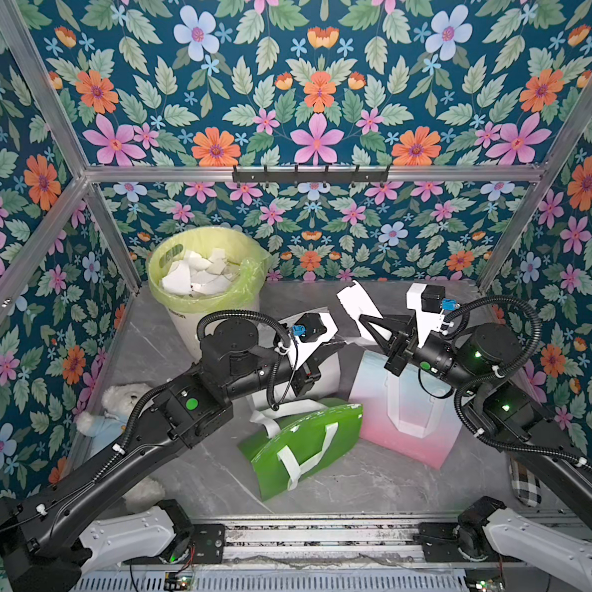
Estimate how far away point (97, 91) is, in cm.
81.1
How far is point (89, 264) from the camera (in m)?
1.027
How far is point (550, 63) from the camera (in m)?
0.775
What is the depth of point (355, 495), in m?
0.815
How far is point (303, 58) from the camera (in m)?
0.761
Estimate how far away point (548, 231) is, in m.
0.973
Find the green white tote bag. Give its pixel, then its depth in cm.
(297, 441), 68.7 cm
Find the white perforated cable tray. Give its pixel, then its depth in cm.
(412, 583), 71.3 cm
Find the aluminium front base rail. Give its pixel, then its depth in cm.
(264, 547), 76.5 cm
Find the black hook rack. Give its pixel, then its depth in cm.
(265, 177), 92.8 cm
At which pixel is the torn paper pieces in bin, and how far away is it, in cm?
(213, 275), 90.7 cm
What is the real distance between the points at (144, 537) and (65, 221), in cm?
70.5
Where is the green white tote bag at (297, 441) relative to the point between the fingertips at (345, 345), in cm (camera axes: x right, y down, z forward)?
-7.6, 18.9, 10.2
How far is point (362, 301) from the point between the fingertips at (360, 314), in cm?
2.7
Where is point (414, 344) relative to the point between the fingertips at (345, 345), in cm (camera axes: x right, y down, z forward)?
9.5, -0.4, -4.5
